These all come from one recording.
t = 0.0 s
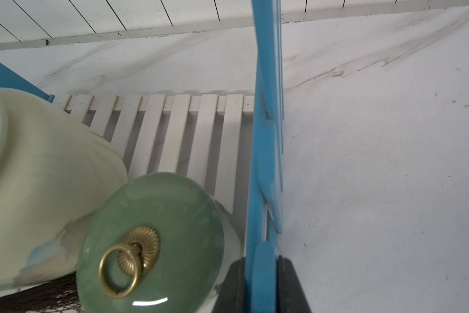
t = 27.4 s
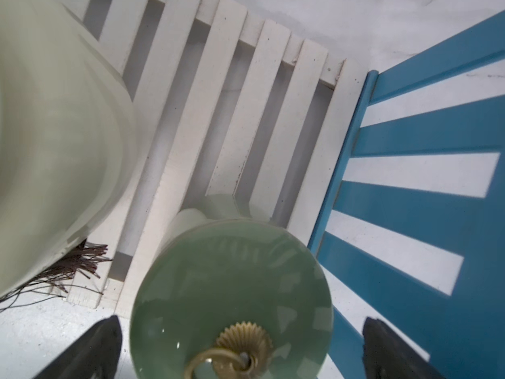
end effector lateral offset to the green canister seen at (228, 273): Left: 5 mm
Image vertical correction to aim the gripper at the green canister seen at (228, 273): Up
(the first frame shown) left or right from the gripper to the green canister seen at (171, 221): Left
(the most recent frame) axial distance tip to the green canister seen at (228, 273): 8 mm
